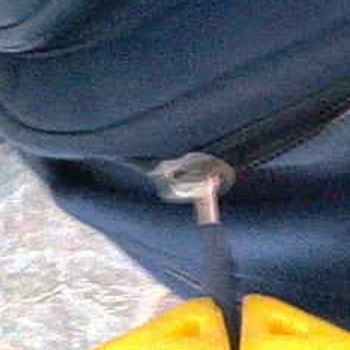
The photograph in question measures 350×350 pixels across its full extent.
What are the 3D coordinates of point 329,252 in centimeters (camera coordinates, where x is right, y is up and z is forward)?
(3.8, -1.9, 14.3)

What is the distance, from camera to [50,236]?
25.7 cm

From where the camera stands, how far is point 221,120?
0.472 ft

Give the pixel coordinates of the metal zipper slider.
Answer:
[194, 180]

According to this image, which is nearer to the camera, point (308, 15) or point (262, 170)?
point (308, 15)

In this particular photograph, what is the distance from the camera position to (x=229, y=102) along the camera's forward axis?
0.138 meters

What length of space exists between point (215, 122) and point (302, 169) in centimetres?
2.5

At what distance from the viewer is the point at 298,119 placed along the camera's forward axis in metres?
0.140

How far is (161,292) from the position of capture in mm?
217

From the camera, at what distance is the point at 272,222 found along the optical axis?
0.500ft

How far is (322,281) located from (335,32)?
0.205 ft

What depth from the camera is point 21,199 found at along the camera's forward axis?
0.884ft

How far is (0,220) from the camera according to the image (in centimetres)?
28.1

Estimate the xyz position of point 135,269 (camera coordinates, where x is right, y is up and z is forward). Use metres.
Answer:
(-0.014, -0.034, 0.225)

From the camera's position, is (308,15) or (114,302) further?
(114,302)

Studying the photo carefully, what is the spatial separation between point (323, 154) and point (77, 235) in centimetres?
13.1
